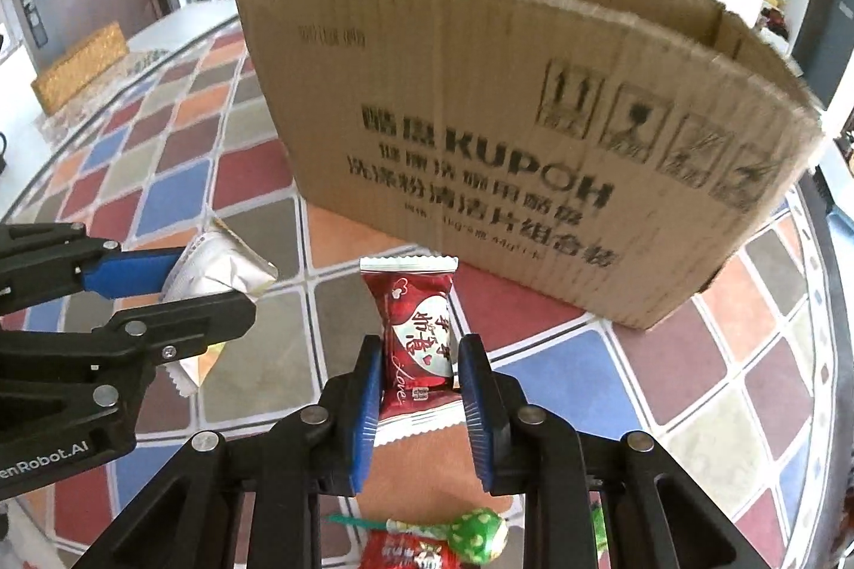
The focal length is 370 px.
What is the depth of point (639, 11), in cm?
15.9
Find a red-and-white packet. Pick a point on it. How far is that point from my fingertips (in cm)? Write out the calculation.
Where the fingertips would meet: pixel (424, 348), depth: about 12.9 cm
Red-and-white packet: pixel (410, 288), depth: about 11.6 cm
Ahead = object depth - fingertip depth = 11.6 - 12.9 = -1.3 cm
Right of the fingertips: about -0.4 cm
Down from the fingertips: about -2.3 cm
Distance = sqrt(ahead^2 + right^2 + down^2) = sqrt((-1.3)^2 + (-0.4)^2 + (-2.3)^2) = 2.7 cm
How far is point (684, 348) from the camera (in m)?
0.167
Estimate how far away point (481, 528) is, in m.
0.109
